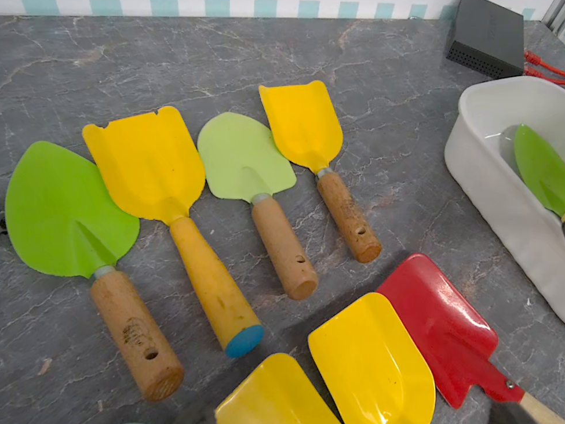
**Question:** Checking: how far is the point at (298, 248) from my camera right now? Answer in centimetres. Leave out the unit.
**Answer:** 27.2

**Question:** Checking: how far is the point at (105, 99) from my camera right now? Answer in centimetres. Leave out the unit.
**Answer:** 37.4

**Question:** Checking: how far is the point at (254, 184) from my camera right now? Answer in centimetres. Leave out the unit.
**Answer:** 33.4

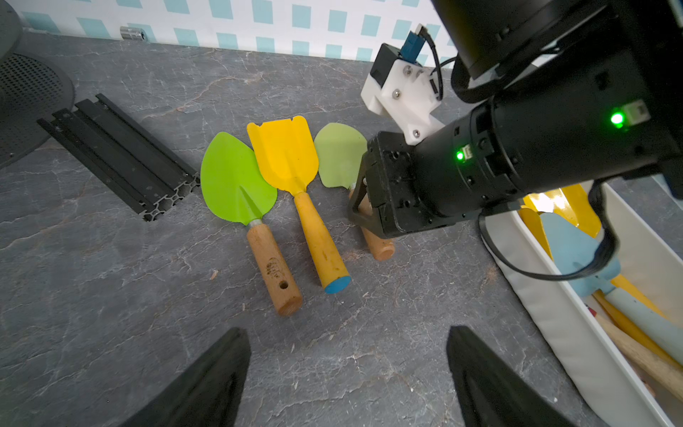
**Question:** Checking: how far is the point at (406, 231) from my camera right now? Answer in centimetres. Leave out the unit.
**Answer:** 15.2

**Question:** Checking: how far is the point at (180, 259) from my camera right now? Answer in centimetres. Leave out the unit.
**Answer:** 21.6

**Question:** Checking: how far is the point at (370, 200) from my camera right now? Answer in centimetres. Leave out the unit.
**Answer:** 17.1

